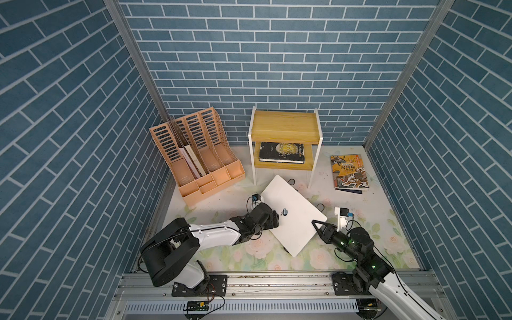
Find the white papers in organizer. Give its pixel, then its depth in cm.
(197, 169), 92.9 cm
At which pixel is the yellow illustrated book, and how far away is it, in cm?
(348, 171), 108.5 cm
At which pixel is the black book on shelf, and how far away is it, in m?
(269, 152), 0.961 m
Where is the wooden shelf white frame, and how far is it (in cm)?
(304, 127), 84.2 cm
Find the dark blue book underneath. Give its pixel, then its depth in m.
(350, 190), 1.014 m
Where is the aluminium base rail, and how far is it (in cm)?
(257, 286), 76.4 cm
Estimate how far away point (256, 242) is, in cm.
86.0
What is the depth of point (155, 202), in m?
1.01
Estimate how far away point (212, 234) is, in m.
0.52
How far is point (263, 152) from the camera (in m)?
0.96
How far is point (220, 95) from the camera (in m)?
1.00
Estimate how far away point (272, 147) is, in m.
0.98
